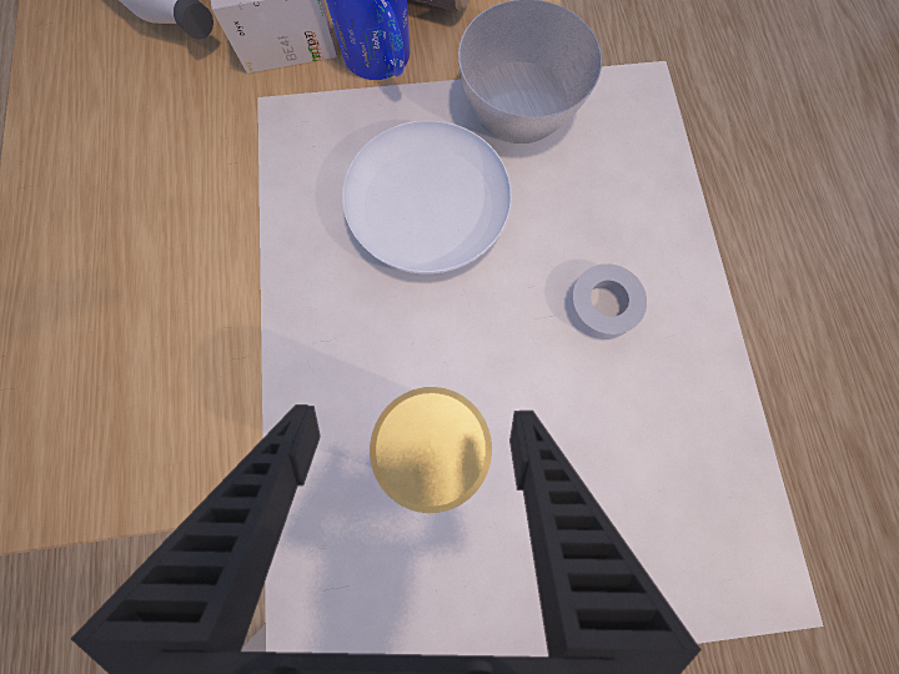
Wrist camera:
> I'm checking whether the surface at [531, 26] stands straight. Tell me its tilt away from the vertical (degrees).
Roughly 16°
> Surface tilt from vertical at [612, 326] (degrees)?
Roughly 90°
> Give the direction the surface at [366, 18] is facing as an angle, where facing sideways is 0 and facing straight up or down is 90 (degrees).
Roughly 1°
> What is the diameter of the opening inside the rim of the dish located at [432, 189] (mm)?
Roughly 144 millimeters
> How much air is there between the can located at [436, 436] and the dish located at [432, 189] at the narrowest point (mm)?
Roughly 105 millimeters
